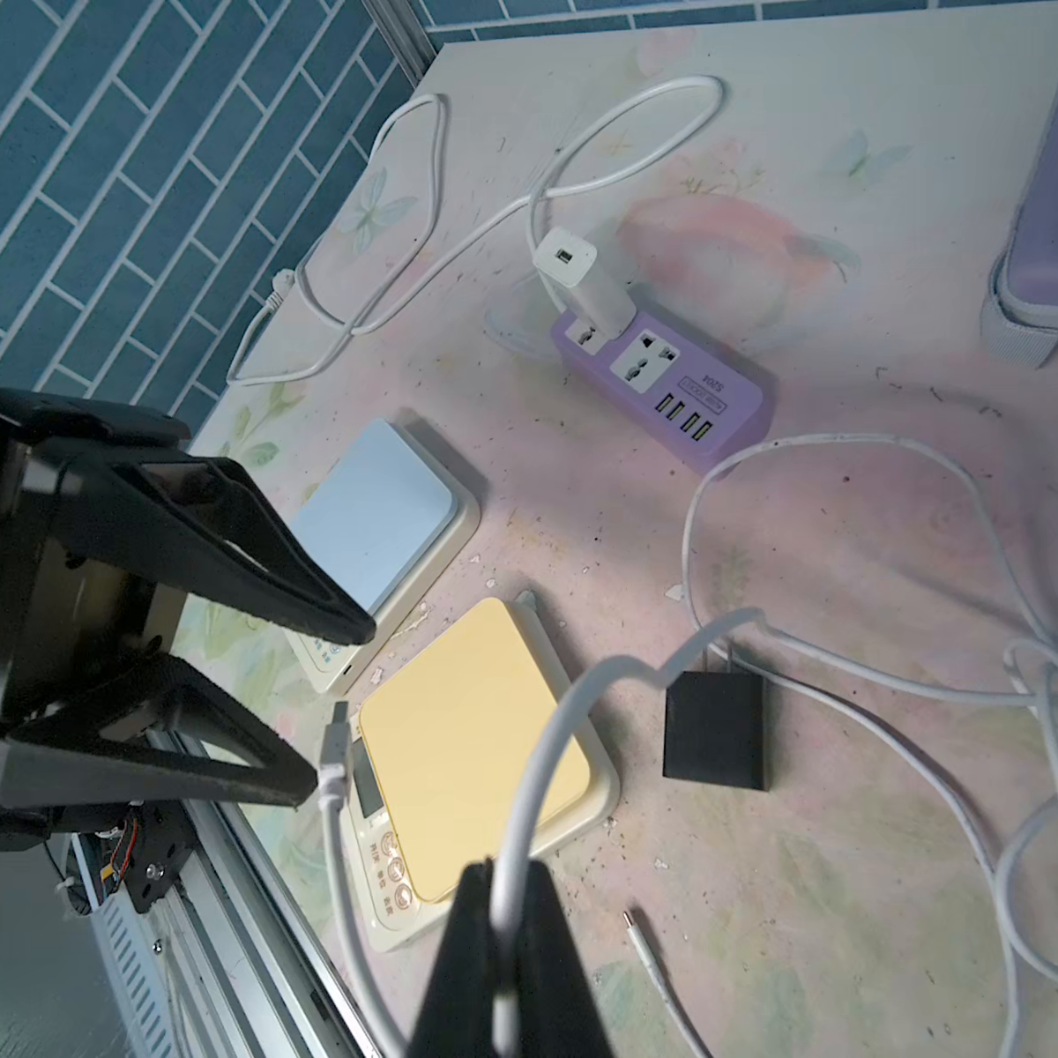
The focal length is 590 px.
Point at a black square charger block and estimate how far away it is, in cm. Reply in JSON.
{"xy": [714, 703], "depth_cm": 29.6}
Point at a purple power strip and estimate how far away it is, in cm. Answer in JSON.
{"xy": [703, 409], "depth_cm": 35.0}
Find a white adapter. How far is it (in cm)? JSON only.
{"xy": [567, 258], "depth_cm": 36.2}
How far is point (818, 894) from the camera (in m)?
0.273
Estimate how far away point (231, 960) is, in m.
0.417
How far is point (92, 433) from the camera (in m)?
0.160
